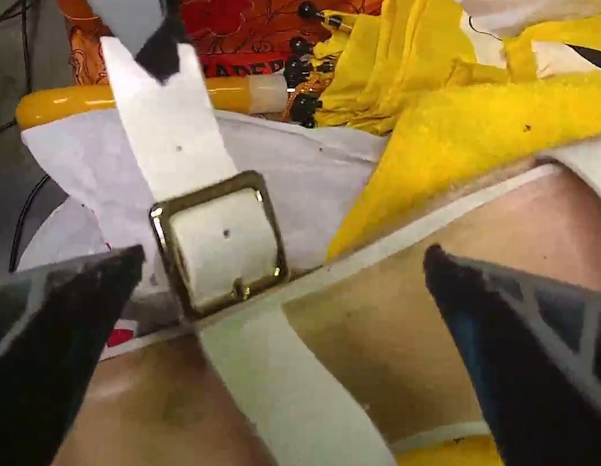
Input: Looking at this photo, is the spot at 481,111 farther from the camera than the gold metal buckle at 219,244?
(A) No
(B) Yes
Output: (B) Yes
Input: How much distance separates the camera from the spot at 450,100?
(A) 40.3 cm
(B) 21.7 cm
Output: (B) 21.7 cm
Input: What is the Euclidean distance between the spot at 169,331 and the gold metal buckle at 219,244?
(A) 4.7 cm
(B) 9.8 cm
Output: (A) 4.7 cm
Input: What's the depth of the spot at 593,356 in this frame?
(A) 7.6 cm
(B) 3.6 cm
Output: (A) 7.6 cm
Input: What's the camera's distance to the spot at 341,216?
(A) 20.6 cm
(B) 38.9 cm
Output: (A) 20.6 cm
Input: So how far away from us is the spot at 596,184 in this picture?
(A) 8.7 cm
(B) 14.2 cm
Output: (B) 14.2 cm
